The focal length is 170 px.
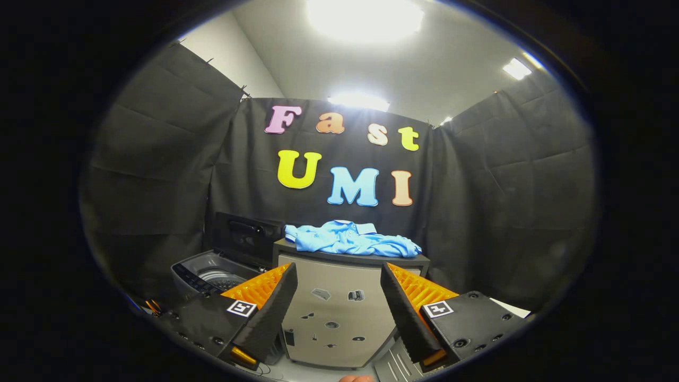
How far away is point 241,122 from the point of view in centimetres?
108.5

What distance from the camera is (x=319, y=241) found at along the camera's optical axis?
39.4 centimetres

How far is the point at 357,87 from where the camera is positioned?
6.809 ft

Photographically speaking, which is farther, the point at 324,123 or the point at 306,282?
the point at 324,123

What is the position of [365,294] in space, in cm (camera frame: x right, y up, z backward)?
(5.6, -30.4, -37.2)

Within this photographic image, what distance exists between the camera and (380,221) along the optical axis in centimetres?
115.6

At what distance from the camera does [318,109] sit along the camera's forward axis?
1.27 meters

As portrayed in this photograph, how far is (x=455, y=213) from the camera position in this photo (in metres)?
0.92

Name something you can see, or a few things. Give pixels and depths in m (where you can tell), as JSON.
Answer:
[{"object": "crumpled light-blue collared shirt", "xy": [350, 240], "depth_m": 0.455}, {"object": "black cloth wall", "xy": [158, 170]}, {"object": "grey top-loading washing machine", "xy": [204, 271]}]

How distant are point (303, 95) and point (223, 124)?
1.93 m

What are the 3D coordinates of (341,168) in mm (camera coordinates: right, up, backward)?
(-22, 207, -1228)

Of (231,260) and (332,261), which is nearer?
(332,261)

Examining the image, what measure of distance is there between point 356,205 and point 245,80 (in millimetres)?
1827

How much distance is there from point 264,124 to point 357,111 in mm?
788

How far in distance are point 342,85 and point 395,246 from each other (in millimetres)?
2630

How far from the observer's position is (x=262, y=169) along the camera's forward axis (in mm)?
1128

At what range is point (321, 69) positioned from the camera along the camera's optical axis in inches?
68.18

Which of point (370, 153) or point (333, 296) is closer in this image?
point (333, 296)
